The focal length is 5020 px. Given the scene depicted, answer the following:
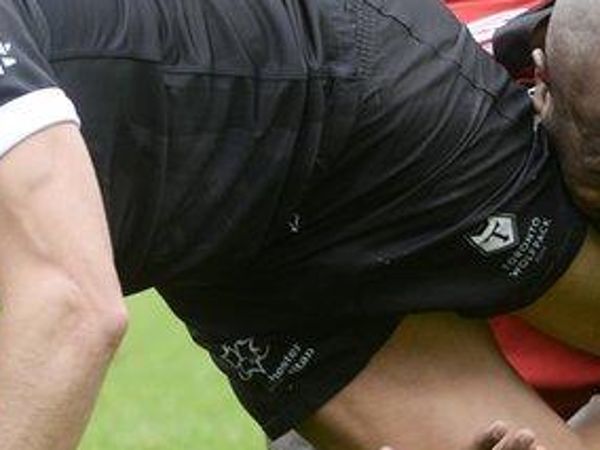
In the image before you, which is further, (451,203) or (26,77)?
(451,203)

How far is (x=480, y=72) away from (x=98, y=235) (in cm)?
254

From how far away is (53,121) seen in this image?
9.64m

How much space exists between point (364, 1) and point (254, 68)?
0.66 meters

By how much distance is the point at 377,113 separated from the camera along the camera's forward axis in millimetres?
11597

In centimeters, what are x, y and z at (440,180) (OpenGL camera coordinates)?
(33, 10, -1179)

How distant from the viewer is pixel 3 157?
376 inches

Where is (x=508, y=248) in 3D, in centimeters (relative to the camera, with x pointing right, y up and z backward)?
(49, -5, -1186)

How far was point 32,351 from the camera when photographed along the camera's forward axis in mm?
9527

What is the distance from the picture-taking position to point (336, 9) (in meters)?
11.8

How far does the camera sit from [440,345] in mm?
12621

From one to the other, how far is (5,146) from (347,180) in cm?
230

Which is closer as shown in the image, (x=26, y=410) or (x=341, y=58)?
(x=26, y=410)

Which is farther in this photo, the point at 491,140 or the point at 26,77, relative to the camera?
the point at 491,140

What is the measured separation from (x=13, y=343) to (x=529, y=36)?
2.91 m

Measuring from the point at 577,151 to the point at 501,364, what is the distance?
50.8 inches

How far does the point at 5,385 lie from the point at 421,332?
3.16 m

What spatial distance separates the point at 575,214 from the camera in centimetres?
1189

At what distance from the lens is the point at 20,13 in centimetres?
1032

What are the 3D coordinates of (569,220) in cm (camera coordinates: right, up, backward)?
(63, 1, -1185)

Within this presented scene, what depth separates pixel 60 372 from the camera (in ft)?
31.3
